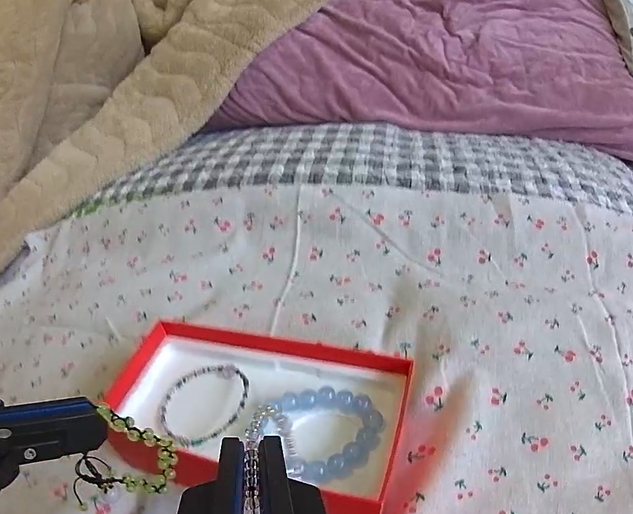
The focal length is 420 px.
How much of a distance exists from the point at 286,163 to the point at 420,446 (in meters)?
0.35

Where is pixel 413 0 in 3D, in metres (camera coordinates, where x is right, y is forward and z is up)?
(0.174, 0.599, 0.432)

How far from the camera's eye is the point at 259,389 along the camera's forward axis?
0.827ft

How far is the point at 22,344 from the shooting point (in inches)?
14.42

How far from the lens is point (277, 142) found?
544mm

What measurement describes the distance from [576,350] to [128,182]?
1.833 ft

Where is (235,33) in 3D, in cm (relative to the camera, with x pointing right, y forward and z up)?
(-11.3, 60.8, 36.8)

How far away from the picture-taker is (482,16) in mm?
567

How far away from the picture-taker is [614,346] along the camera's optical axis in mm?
267

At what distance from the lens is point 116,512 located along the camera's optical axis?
8.50 inches

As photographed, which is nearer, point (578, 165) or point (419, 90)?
point (578, 165)

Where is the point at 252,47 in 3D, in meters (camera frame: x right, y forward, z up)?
(-0.084, 0.593, 0.329)

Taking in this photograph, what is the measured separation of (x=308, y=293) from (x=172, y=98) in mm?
440

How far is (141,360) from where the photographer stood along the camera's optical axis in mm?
263

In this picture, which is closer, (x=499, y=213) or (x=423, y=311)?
(x=423, y=311)

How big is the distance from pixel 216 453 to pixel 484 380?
183mm

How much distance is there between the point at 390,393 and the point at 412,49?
0.54 meters

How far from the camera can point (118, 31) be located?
76.3 centimetres

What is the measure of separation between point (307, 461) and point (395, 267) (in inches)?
8.43

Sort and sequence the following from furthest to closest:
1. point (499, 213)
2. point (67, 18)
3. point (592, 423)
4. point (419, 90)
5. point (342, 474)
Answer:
point (67, 18) > point (419, 90) > point (499, 213) > point (592, 423) > point (342, 474)

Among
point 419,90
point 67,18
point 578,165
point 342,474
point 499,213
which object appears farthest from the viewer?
point 67,18

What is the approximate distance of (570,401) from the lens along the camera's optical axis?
244 mm
